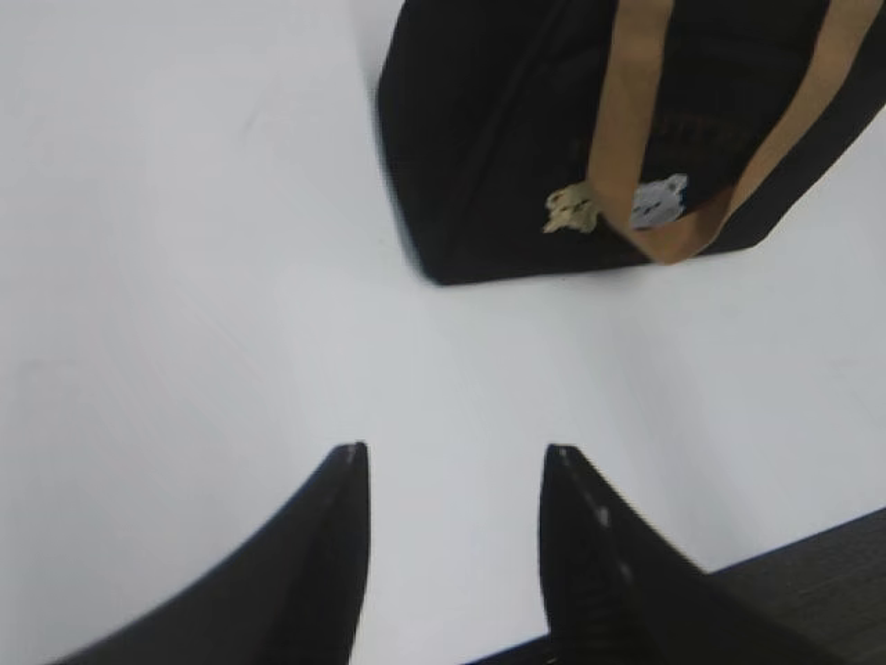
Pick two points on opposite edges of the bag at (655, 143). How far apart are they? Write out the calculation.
Real size ≈ 23.1 cm
Endpoints: (381, 143), (852, 143)
Size in the image = 852 - 381 = 471 px
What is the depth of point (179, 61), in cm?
39.0
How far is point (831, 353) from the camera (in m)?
0.373
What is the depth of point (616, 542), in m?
0.085
